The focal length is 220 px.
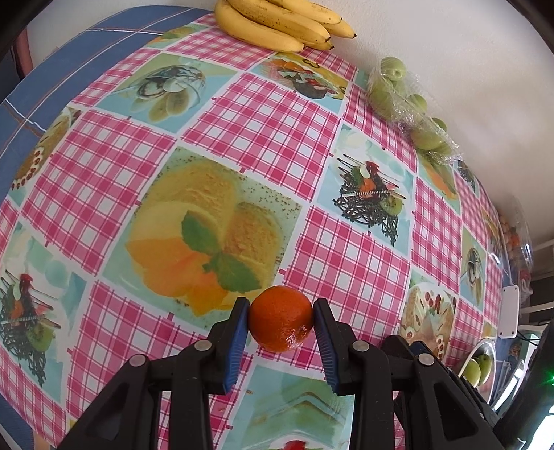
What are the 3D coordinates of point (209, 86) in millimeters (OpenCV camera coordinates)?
(-68, -143, 189)

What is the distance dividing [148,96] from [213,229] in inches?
6.18

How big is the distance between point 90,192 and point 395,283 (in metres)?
0.272

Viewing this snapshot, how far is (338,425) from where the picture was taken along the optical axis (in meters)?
0.123

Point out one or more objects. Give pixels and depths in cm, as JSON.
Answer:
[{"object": "tangerine", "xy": [280, 323], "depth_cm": 9.8}]

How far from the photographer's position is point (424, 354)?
0.196ft

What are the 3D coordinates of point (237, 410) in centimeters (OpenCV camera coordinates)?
(-2.8, 12.4, 11.0)

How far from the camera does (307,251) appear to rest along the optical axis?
16.5 cm

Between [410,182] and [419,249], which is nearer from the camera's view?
[419,249]

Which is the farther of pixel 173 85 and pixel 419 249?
pixel 419 249

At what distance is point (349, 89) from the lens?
26.7 centimetres

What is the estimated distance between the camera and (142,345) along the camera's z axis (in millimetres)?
108

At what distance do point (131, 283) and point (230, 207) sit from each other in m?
0.087

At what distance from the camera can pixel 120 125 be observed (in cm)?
14.8

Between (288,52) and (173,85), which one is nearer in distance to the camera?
(173,85)

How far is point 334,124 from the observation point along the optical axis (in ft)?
0.722

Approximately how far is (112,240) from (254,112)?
0.163 m

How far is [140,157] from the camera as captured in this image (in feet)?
0.483
